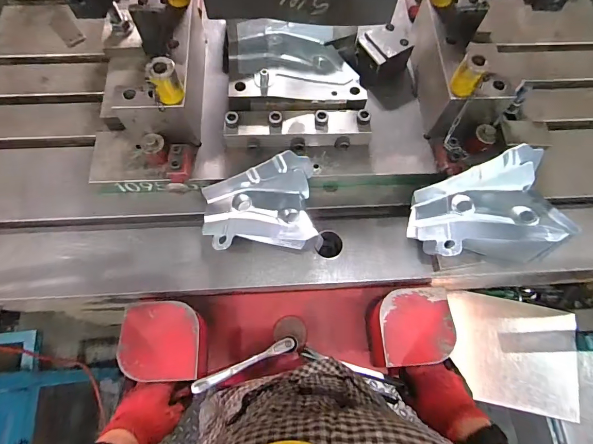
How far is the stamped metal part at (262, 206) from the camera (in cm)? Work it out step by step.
Endpoints: (202, 233), (319, 233)
Physical size ≈ 20.5 cm
Apparent size = 319 − 202 = 117 px
Focal length ≈ 350 px
Depth = focal length × physical size / apparent size = 350 × 20.5 / 117 = 61.3 cm
